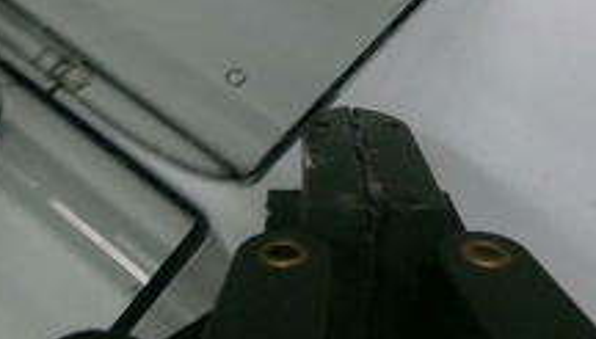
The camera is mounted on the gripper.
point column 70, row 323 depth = 0.117 meters
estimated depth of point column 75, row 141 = 0.126 meters
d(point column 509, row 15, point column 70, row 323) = 0.113 meters
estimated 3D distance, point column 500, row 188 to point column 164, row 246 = 0.069 meters
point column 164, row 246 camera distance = 0.120 meters
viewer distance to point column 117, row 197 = 0.123 meters
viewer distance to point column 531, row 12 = 0.134 meters
